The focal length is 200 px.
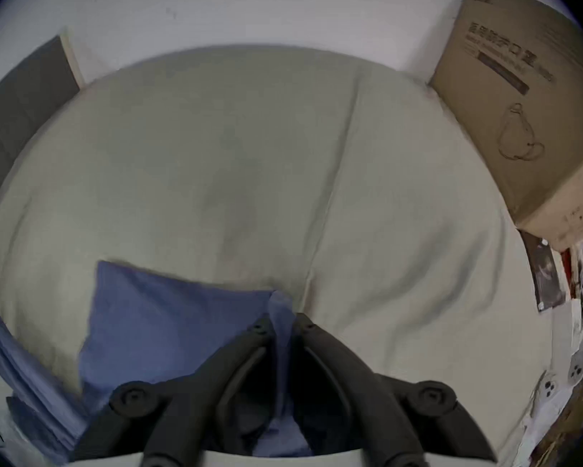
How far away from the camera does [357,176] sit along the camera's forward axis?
21.3 cm

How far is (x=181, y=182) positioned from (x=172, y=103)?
0.204 m

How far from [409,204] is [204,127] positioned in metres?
0.274

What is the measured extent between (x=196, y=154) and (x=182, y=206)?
0.240ft

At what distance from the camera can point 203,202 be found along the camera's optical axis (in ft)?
0.597

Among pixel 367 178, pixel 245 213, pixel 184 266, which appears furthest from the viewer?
pixel 367 178

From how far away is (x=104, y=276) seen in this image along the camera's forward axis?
13.8cm

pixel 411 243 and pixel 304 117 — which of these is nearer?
pixel 411 243

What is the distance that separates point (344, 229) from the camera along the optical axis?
18.3 cm

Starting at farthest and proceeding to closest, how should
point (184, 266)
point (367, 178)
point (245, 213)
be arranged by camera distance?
point (367, 178)
point (245, 213)
point (184, 266)

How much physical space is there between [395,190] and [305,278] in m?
0.145

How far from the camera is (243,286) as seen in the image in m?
0.153

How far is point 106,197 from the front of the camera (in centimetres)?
17.6

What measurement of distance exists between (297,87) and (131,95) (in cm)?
38.2

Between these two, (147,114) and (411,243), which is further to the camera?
(147,114)

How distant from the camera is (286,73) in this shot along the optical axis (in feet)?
1.094

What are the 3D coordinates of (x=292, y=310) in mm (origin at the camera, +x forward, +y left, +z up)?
(148, -1, -58)

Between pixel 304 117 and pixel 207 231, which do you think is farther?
pixel 304 117

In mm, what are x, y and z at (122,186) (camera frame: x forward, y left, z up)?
(184, 201, 56)

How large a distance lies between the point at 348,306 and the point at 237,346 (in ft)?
0.342

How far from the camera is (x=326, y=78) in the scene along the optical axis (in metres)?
0.340

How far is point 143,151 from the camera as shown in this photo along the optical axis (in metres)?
0.210

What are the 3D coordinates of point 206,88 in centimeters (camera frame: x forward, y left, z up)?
(28.9, 15.1, 26.4)
